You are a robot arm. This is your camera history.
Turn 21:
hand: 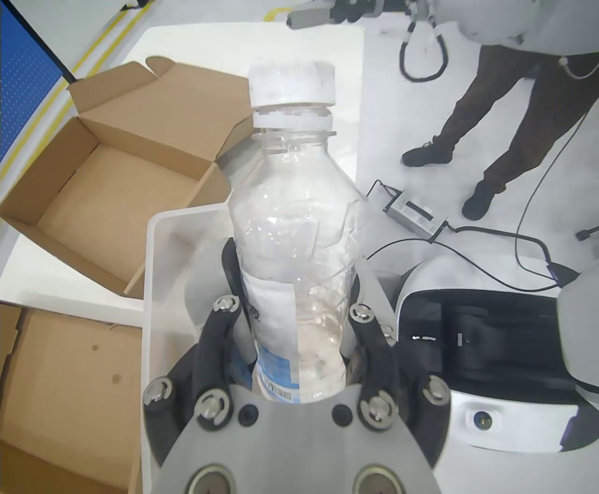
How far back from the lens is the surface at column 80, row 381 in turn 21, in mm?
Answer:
286
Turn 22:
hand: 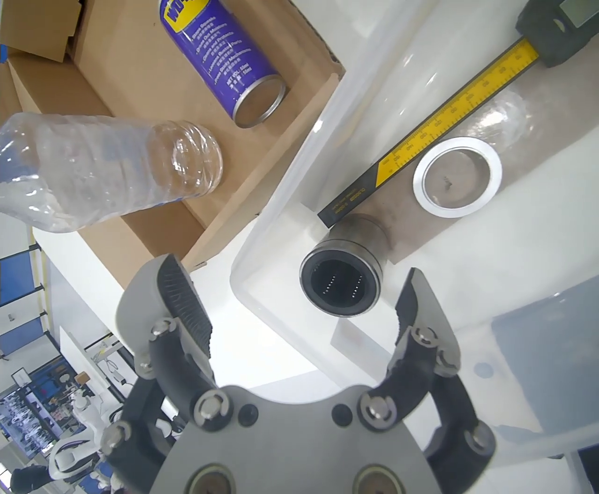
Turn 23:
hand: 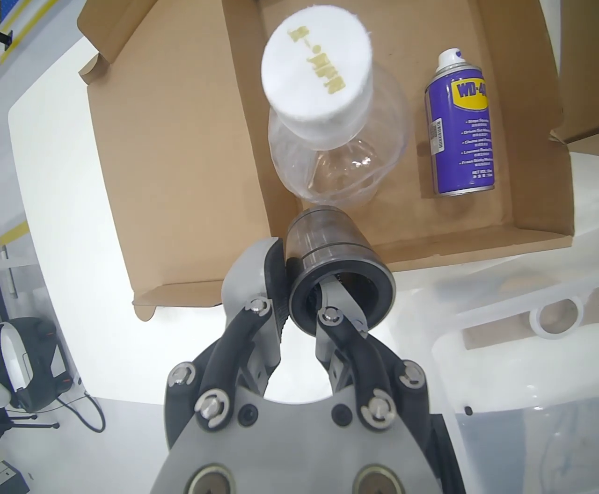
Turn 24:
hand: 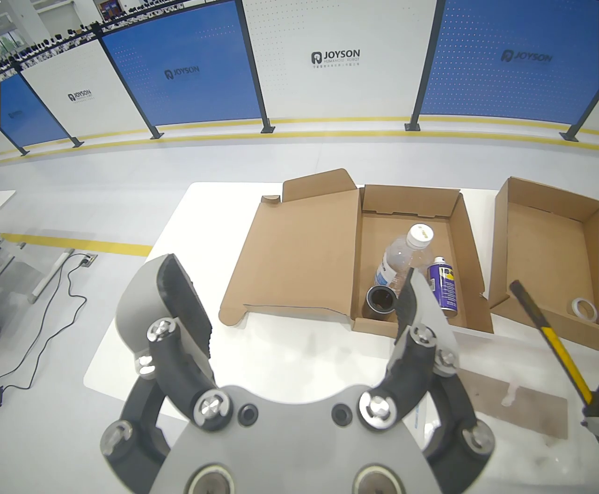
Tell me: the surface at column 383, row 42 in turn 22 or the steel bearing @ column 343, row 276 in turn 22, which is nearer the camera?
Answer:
surface at column 383, row 42 in turn 22
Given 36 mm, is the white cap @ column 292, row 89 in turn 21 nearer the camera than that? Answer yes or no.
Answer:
No.
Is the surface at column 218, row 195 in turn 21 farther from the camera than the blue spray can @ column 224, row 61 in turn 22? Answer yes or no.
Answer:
Yes.
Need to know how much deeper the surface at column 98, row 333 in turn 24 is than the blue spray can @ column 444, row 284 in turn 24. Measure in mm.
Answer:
926
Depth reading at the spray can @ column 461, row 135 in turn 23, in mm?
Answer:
160
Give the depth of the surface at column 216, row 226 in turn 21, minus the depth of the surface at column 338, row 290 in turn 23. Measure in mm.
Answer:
181
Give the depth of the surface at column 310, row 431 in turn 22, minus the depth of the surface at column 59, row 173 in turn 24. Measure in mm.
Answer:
-2551
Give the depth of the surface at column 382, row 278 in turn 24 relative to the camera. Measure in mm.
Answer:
394
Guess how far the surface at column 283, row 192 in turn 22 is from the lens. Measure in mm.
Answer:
101
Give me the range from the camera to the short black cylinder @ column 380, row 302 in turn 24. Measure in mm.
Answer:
378
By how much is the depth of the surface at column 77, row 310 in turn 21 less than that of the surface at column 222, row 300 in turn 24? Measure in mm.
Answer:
157
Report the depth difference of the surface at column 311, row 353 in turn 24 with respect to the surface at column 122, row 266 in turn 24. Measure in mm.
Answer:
-1183
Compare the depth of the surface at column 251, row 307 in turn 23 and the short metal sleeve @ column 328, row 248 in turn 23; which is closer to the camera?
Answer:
surface at column 251, row 307 in turn 23
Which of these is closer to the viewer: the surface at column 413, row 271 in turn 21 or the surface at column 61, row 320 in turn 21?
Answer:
surface at column 61, row 320 in turn 21
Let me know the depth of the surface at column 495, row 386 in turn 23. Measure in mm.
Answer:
223
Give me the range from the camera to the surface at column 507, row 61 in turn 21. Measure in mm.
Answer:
664
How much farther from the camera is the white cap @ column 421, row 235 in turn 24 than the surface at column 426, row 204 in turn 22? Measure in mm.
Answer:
141
